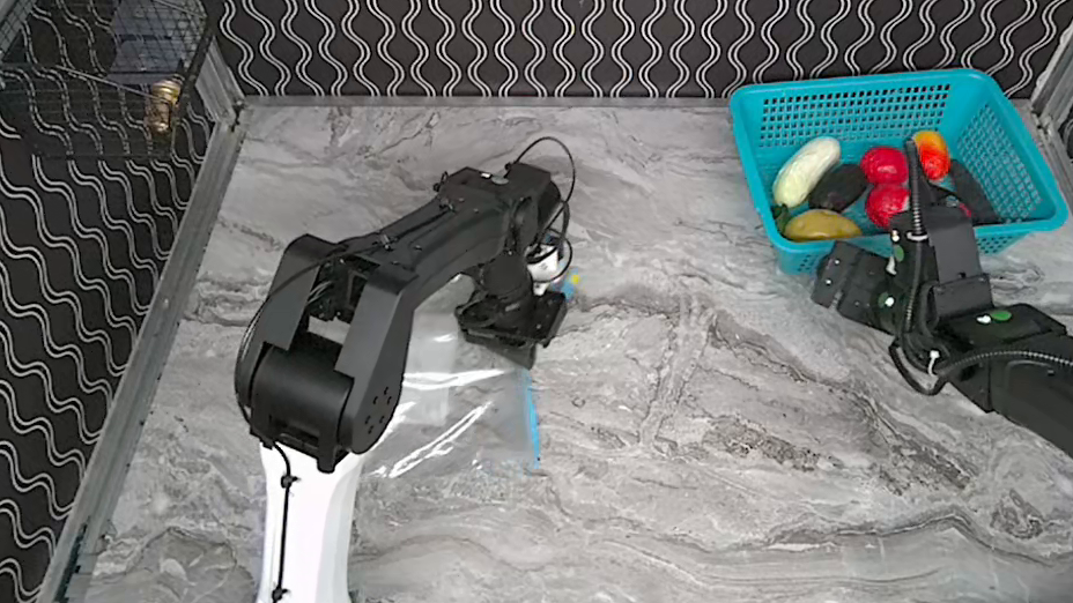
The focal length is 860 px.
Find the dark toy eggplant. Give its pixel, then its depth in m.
(837, 190), 1.082 m
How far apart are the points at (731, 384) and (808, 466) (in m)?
0.12
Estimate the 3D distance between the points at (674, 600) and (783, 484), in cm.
16.4
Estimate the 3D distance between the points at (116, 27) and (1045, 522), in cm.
109.6
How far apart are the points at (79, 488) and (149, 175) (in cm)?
36.9
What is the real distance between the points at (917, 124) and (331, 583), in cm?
90.0
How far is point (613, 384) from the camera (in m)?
0.96
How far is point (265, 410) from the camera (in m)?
0.57
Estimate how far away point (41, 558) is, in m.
0.87
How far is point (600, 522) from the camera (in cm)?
86.8
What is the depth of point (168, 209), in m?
1.13
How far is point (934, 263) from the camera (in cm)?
68.8
